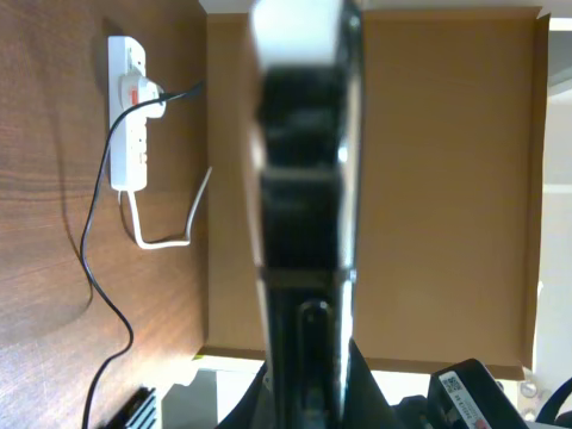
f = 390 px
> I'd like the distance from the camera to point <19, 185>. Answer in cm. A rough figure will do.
40 centimetres
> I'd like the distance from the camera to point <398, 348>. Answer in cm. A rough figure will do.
88 centimetres
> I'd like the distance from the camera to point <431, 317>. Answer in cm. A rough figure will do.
86 centimetres
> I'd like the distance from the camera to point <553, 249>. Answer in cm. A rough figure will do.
220 centimetres
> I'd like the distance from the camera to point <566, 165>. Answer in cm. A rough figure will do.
196 centimetres
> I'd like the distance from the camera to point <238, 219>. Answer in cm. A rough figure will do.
95 centimetres
